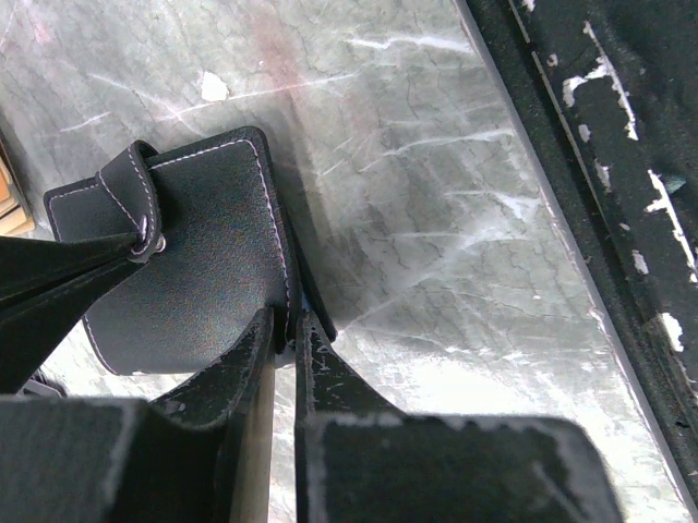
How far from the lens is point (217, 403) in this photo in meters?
0.074

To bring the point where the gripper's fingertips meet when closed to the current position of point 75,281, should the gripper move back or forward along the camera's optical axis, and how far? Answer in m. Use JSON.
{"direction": "back", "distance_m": 0.018}

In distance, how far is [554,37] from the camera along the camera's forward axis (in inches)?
4.15

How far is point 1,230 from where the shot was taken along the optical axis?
0.206m

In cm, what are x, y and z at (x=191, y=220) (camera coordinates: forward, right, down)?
(15.0, -5.1, -1.3)

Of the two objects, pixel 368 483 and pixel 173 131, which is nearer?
pixel 368 483

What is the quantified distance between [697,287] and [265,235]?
108 millimetres

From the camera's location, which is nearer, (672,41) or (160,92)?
(672,41)

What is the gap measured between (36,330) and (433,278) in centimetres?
10.8

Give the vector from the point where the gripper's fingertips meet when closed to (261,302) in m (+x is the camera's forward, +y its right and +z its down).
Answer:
(0.001, -0.010, -0.005)

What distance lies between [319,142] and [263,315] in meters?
0.052

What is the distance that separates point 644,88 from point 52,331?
6.00 inches

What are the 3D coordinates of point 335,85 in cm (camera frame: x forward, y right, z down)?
(12.9, -0.4, -4.8)

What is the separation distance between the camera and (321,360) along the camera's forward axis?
0.098m

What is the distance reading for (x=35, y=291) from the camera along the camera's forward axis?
0.396ft

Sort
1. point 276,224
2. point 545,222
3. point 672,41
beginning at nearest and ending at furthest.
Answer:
point 672,41 < point 545,222 < point 276,224

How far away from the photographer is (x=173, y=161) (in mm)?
145

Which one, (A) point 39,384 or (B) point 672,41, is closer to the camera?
(B) point 672,41

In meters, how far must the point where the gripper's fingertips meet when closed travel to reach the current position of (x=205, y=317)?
0.033

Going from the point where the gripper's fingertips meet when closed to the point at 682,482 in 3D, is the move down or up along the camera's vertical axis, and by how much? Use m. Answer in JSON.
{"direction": "down", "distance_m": 0.039}

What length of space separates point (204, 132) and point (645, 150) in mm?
121

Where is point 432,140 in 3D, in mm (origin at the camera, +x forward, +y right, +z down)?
(123, 21, -31)

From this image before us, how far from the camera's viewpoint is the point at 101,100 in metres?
0.165

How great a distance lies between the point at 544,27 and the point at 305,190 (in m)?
0.073

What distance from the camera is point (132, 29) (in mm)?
149

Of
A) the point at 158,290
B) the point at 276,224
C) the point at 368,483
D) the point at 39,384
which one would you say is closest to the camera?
the point at 368,483

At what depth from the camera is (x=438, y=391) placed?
148 millimetres
